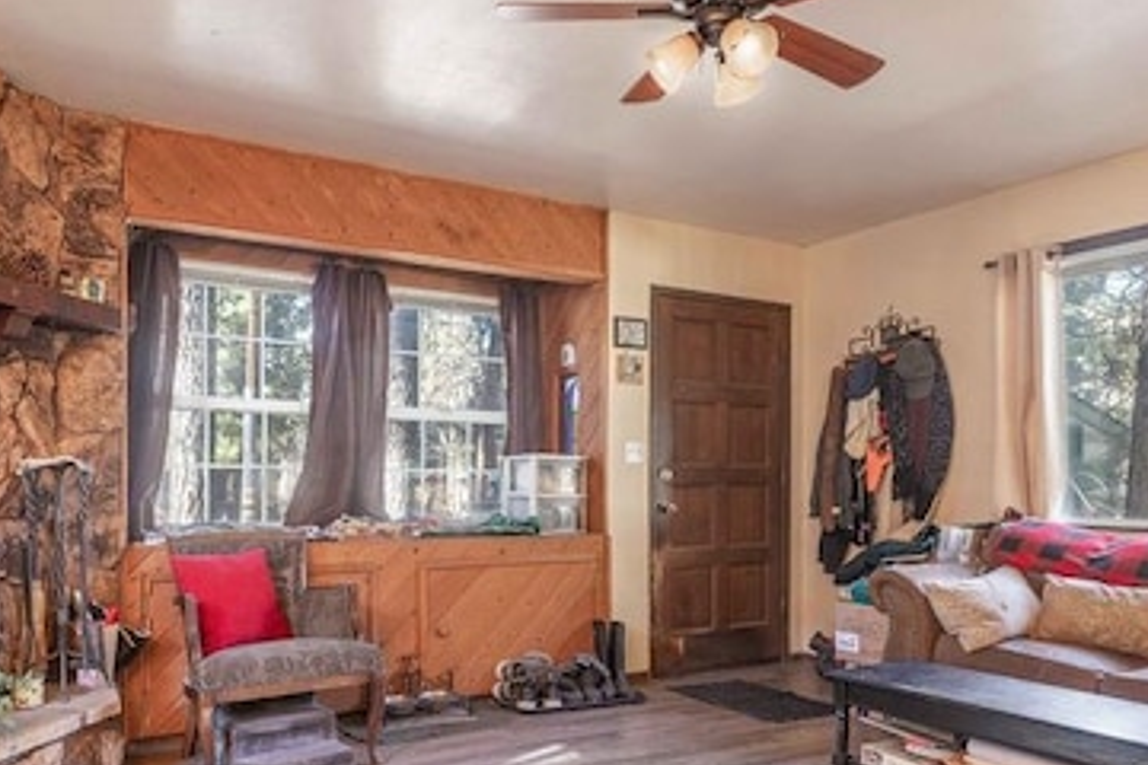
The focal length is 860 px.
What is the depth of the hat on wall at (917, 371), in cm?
476.4
